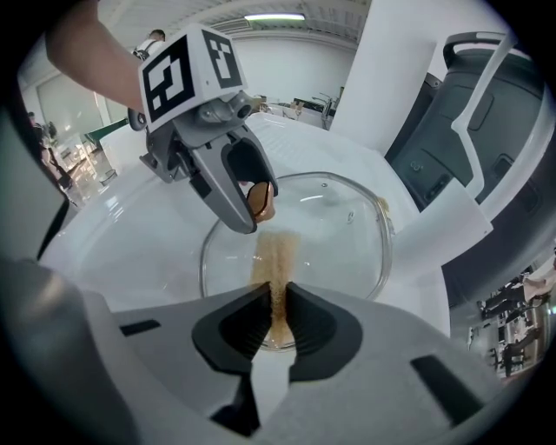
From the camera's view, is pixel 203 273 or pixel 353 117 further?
pixel 353 117

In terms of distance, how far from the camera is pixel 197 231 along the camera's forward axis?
255 millimetres

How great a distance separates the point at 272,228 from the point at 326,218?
0.133 meters

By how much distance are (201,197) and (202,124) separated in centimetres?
6.6

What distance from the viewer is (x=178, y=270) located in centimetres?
21.5

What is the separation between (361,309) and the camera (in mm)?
53

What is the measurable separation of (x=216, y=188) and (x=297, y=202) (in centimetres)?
25.2

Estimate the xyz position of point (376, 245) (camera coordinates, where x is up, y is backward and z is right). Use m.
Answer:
(-0.034, -0.135, 0.117)

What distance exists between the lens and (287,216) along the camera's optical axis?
12.96 inches

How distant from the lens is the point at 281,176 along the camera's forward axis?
31.1 cm

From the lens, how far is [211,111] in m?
0.085

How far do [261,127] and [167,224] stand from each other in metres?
0.390

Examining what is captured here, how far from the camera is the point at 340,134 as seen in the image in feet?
1.434

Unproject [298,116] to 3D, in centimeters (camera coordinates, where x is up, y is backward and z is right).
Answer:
(61.8, -67.6, 11.3)

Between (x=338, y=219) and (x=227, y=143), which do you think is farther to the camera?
(x=338, y=219)

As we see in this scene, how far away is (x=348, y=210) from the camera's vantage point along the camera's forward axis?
0.229 metres

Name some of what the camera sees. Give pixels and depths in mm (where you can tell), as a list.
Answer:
- thin tan sponge (276, 262)
- handle (259, 201): 153 mm
- glass (339, 230)
